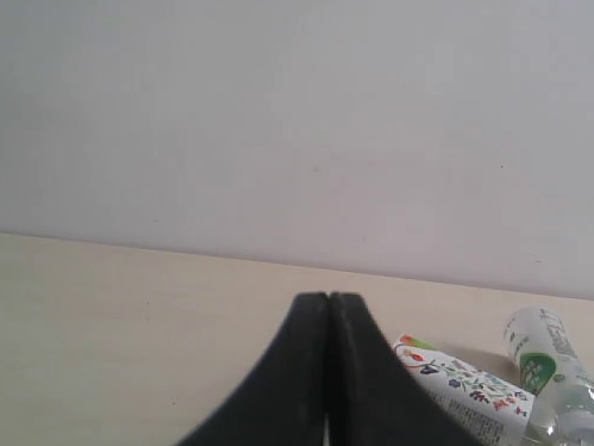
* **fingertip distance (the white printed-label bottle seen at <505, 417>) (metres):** 0.354
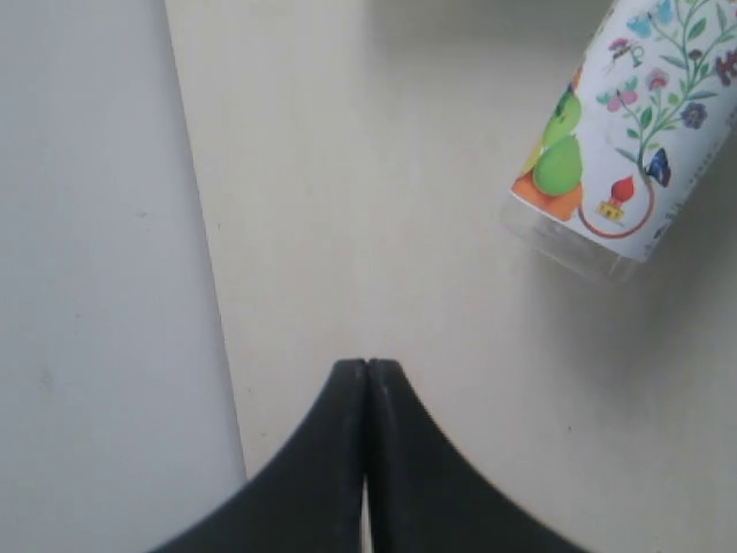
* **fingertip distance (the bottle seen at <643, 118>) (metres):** 0.156
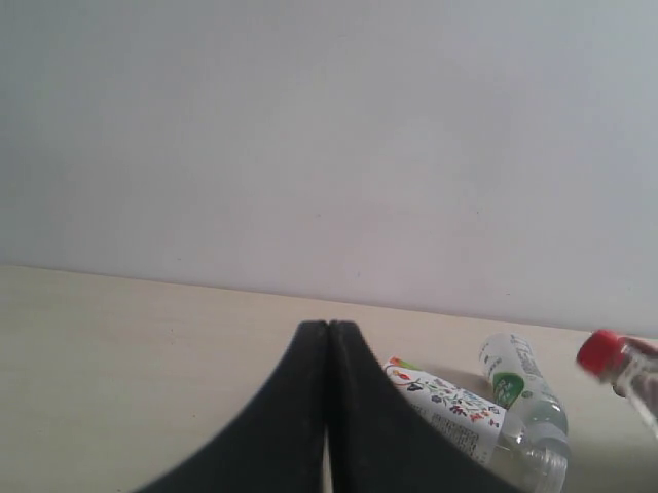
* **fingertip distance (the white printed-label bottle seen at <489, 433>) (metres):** 0.355
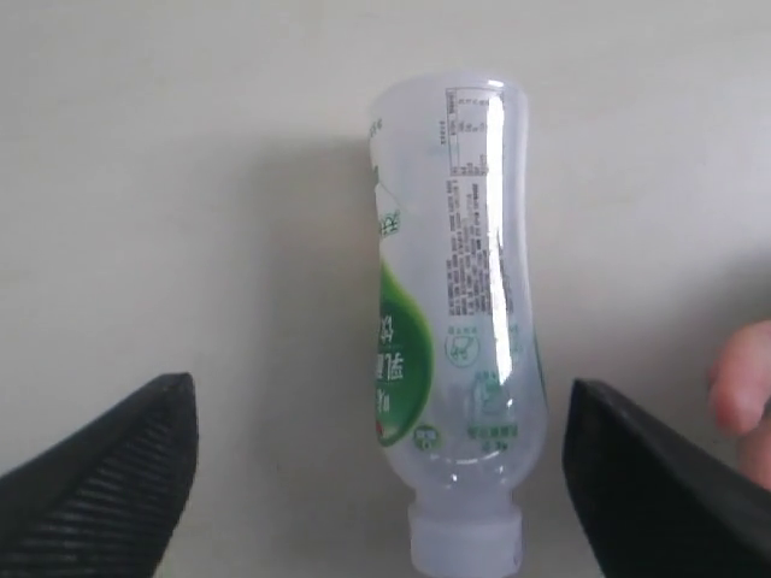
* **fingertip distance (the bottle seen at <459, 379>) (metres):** 0.076
